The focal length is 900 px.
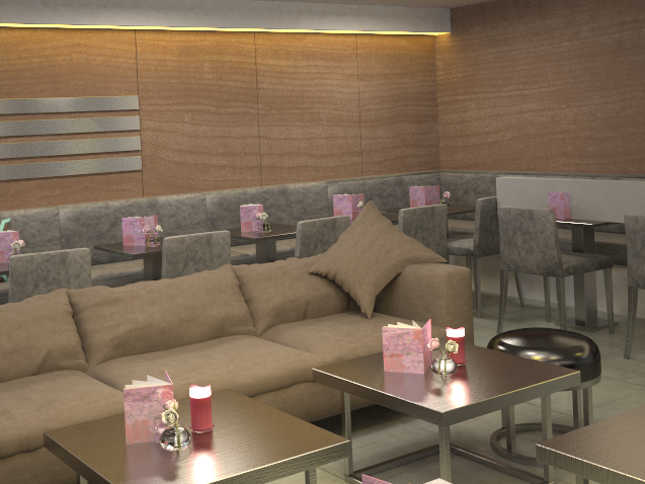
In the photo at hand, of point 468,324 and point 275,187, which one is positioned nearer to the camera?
point 468,324

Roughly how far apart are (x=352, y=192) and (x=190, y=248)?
2518mm

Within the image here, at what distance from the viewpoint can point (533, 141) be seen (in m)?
6.86

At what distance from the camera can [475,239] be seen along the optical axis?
5.89m

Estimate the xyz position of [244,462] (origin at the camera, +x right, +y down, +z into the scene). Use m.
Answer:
(-0.21, 0.58, 2.46)

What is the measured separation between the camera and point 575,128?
21.5 ft

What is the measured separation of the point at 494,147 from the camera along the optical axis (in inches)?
282

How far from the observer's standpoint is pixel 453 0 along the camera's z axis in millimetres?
6807

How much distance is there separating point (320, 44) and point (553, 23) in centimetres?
171

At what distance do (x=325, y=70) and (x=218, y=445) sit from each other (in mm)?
4658

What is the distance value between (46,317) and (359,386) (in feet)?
4.11

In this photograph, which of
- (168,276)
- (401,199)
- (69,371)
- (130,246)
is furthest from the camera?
(401,199)

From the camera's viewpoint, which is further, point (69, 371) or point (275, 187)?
point (275, 187)

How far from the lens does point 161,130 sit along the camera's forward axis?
19.7 feet

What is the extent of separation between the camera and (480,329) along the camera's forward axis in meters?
5.60

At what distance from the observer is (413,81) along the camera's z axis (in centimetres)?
740

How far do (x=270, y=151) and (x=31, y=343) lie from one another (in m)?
3.46

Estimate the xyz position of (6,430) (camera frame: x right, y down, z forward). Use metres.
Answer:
(-1.01, 0.60, 2.87)

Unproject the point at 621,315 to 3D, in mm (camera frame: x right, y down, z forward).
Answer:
(1862, 446, 5868)

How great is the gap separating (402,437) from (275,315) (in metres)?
0.74

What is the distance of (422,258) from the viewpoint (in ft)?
13.9

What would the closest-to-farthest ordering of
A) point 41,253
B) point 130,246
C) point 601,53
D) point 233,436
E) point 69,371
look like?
point 233,436 < point 69,371 < point 41,253 < point 130,246 < point 601,53

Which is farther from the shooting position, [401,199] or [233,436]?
[401,199]
